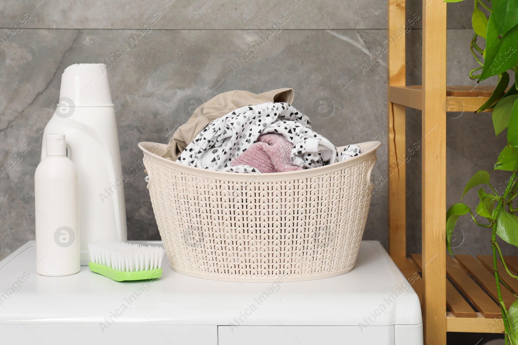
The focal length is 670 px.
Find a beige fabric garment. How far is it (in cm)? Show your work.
Location: (219, 112)
Edge pixels: (162, 155), (292, 89)
Apparent size = sqrt((292 - 162)^2 + (155 - 89)^2) = 146 px
True size: about 24.6 cm
Distance from the camera = focal length * true size / apparent size = 670 * 24.6 / 146 = 112.9 cm
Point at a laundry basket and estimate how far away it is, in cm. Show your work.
Location: (260, 218)
Edge pixels: (155, 215), (366, 218)
Apparent size = sqrt((366 - 155)^2 + (218 - 215)^2) = 211 px
True size: about 31.5 cm
Distance from the camera = focal length * true size / apparent size = 670 * 31.5 / 211 = 100.0 cm
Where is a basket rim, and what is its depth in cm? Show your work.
Location: (264, 176)
Edge pixels: (144, 164), (372, 166)
Apparent size = sqrt((372 - 144)^2 + (166 - 164)^2) = 228 px
True size: about 33.2 cm
Distance from the camera = focal length * true size / apparent size = 670 * 33.2 / 228 = 97.6 cm
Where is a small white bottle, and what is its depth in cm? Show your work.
Location: (57, 211)
Edge pixels: (55, 134), (58, 275)
Apparent size = sqrt((58 - 55)^2 + (275 - 134)^2) = 141 px
True size: about 22.0 cm
Distance from the camera = focal length * true size / apparent size = 670 * 22.0 / 141 = 104.5 cm
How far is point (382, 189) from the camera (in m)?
1.39
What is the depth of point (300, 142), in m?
1.01
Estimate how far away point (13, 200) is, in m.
1.38
